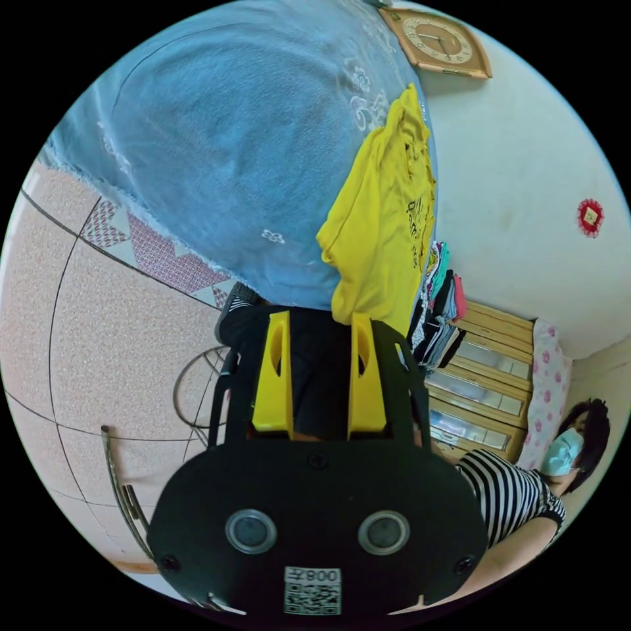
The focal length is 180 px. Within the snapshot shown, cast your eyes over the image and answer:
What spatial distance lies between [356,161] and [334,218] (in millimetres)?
88

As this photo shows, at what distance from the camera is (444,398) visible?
2250 mm

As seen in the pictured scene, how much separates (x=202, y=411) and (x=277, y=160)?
1452 mm

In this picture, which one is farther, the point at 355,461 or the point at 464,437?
the point at 464,437

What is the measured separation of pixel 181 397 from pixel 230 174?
1.254 meters

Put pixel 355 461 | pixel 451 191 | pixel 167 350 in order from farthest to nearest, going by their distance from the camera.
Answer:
pixel 451 191 → pixel 167 350 → pixel 355 461

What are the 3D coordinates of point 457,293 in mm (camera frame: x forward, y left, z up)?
(1865, -1700, 337)

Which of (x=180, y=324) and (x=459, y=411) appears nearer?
(x=180, y=324)

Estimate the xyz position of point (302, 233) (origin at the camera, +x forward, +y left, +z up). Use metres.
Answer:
(0.212, 0.020, 0.108)

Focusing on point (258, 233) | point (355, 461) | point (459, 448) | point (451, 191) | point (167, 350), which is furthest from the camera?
point (459, 448)

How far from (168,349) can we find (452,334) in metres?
2.504

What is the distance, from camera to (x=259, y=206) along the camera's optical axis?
171 millimetres

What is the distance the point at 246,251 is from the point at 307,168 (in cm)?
19.4

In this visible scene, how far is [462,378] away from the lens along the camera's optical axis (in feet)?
7.182

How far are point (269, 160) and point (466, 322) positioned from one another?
10.680 ft

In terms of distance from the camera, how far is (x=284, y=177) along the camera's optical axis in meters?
0.145

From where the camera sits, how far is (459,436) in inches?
75.97

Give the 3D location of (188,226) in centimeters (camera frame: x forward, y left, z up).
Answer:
(25.7, 23.2, 16.9)

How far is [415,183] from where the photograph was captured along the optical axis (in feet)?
1.572

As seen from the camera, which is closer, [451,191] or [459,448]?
[451,191]

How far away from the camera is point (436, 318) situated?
1.905m

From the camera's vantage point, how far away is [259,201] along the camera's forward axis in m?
0.163

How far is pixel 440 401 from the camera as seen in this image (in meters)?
2.274
